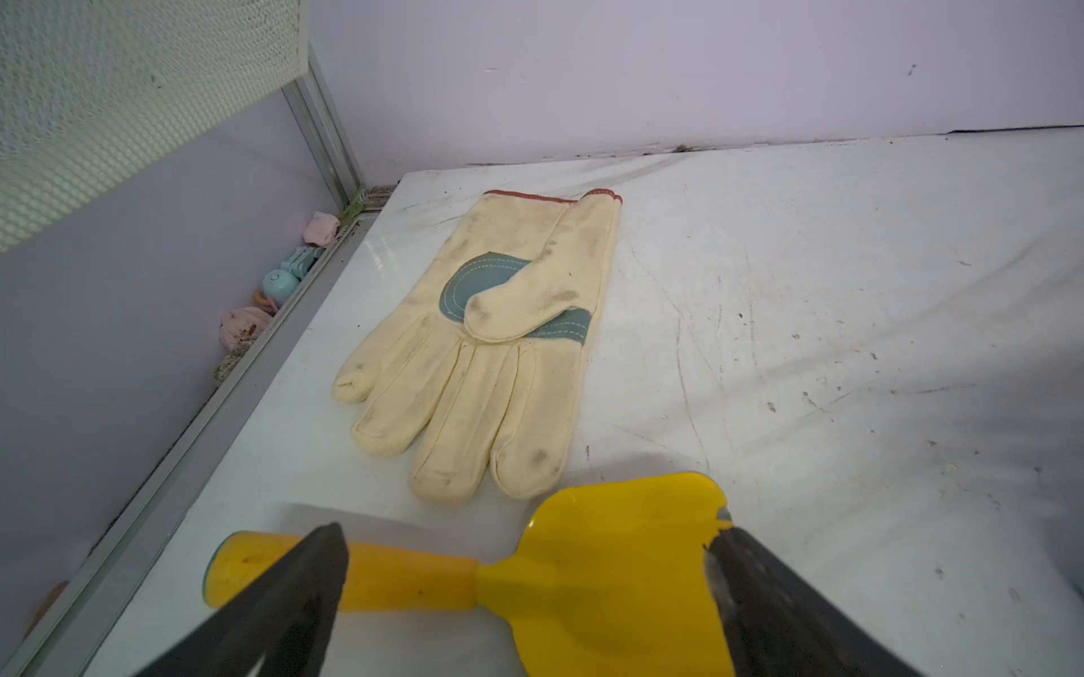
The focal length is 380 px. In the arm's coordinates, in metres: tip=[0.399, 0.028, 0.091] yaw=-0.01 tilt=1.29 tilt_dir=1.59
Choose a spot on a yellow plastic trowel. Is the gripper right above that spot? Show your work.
Yellow plastic trowel: at (587, 562)
Spot straight below the gripper: (554, 621)
Gap right in the picture ≈ 0.014 m
Gap up in the picture ≈ 0.018 m
Picture right, in the arm's axes = (cos(yaw), sin(yaw)) = (cos(-0.01), sin(-0.01)) = (1.000, -0.010)
Picture up, in the arm's axes = (-sin(yaw), cos(yaw)) = (0.010, 1.000)
Move = gap right × picture right + gap up × picture up = 0.014 × (1.000, -0.010) + 0.018 × (0.010, 1.000) = (0.014, 0.018) m
Goal = tip + move = (0.399, 0.028) + (0.014, 0.018) = (0.413, 0.046) m
Length of the move = √(0.014² + 0.018²) = 0.023 m
Lined up (within 0.02 m)? 0.023 ≥ 0.02, so no
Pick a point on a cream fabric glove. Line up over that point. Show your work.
Cream fabric glove: at (492, 352)
Spot straight below the gripper: (554, 621)
Gap right in the picture ≈ -0.030 m
Gap up in the picture ≈ 0.121 m
Picture right, in the arm's axes = (cos(yaw), sin(yaw)) = (cos(-0.01), sin(-0.01)) = (1.000, -0.010)
Picture up, in the arm's axes = (-sin(yaw), cos(yaw)) = (0.010, 1.000)
Move = gap right × picture right + gap up × picture up = -0.030 × (1.000, -0.010) + 0.121 × (0.010, 1.000) = (-0.029, 0.121) m
Goal = tip + move = (0.399, 0.028) + (-0.029, 0.121) = (0.370, 0.149) m
Length of the move = √((-0.029)² + 0.121²) = 0.124 m
Lined up before the move (within 0.02 m)? 0.124 ≥ 0.02, so no
